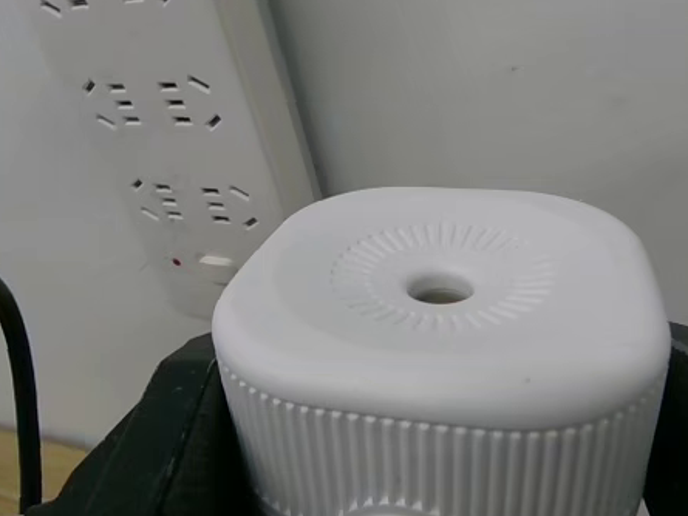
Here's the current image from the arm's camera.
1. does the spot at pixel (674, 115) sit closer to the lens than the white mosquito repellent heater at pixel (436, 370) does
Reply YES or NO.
NO.
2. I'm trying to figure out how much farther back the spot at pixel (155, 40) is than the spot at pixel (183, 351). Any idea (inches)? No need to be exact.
The camera's distance to the spot at pixel (155, 40) is greater than its distance to the spot at pixel (183, 351) by 4 inches.
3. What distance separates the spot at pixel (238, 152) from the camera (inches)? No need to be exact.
Relative to the camera, the spot at pixel (238, 152) sits at a depth of 8 inches.
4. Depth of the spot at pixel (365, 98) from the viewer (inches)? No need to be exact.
From where the picture was taken, the spot at pixel (365, 98) is about 8 inches away.
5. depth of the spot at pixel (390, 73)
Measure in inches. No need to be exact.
The z-distance from the camera to the spot at pixel (390, 73) is 8 inches.
